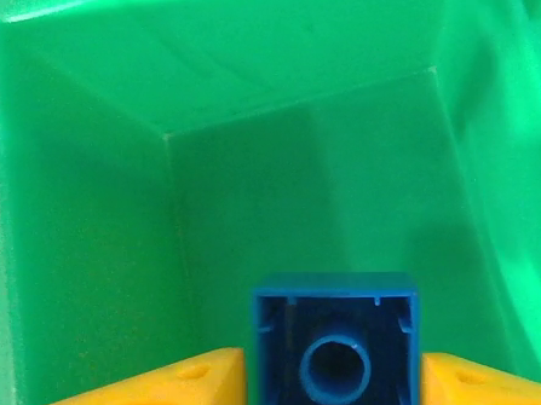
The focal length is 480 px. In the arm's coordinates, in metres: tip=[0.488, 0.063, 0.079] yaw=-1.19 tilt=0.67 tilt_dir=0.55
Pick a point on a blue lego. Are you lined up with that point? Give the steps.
Blue lego: pixel (334, 370)
Going straight down, the gripper lands at: (333, 376)
Error right in the picture ≈ 0.000 m
Error up in the picture ≈ 0.000 m
Picture right, in the arm's axes = (cos(yaw), sin(yaw)) = (cos(-1.19), sin(-1.19)) = (0.372, -0.928)
Picture up, in the arm's axes = (-sin(yaw), cos(yaw)) = (0.928, 0.372)
Move = error right × picture right + error up × picture up = 0.000 × (0.372, -0.928) + 0.000 × (0.928, 0.372) = (0.000, 0.000) m
Target = tip + move = (0.488, 0.063) + (0.000, 0.000) = (0.488, 0.063) m
Distance to move = √(0.000² + 0.000²) = 0.000 m
Lined up (within 0.02 m)? 0.000 < 0.02, so yes
